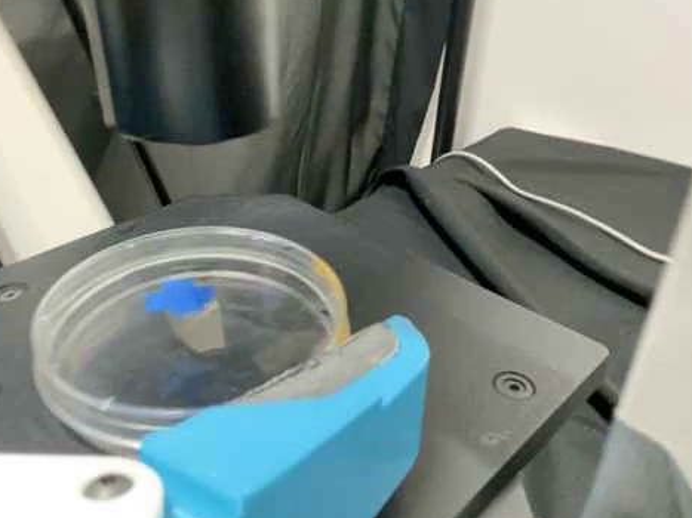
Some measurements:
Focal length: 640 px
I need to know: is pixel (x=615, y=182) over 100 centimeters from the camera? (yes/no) No.
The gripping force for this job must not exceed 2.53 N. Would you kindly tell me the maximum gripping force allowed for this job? The maximum gripping force allowed is 2.53 N.
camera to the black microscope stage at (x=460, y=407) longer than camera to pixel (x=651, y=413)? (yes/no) Yes.
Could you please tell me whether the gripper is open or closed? I can't tell for sure, because only one gripper finger is clearly visible.
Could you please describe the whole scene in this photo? A clear round dish, with a small blue cross-shaped mark visible on or through it, sits on a flat black platform beneath a dark cylindrical part. A bright blue gripper finger with a grey pad reaches in beside the dish. Dark fabric, a thin white cable and pale surfaces can be seen in the background.
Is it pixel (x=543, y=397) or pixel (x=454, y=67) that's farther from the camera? Pixel (x=454, y=67), I'd say.
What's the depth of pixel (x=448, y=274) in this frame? It's roughly 25.1 centimeters from the lens.
